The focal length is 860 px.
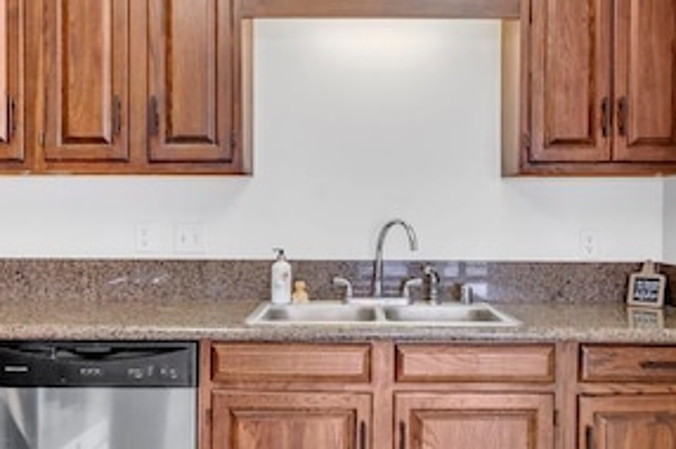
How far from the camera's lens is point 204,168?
282 cm

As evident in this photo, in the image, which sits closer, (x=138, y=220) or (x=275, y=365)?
(x=275, y=365)

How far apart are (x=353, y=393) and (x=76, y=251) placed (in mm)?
1232

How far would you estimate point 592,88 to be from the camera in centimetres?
277

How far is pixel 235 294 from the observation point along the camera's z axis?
311cm

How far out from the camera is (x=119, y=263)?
311 cm

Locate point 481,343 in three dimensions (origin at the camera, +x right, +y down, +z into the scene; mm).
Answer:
(414, 344, 2491)

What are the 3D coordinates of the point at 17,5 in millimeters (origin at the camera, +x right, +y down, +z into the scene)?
(-1030, -704, 2781)

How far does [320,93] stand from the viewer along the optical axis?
3091 millimetres

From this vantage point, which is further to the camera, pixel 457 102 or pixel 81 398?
pixel 457 102

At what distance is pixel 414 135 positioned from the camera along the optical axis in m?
3.10

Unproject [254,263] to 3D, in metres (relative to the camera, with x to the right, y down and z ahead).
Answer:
(-0.30, 0.14, 3.10)

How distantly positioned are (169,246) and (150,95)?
0.60m

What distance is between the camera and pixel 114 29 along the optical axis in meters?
2.78

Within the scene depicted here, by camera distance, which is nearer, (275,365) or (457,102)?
(275,365)

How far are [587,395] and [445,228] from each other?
0.85 metres

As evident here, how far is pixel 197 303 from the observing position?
303cm

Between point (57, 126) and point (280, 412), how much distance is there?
1172 millimetres

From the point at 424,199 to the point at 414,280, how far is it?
0.29m

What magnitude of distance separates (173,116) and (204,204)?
43 centimetres

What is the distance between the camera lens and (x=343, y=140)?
122 inches
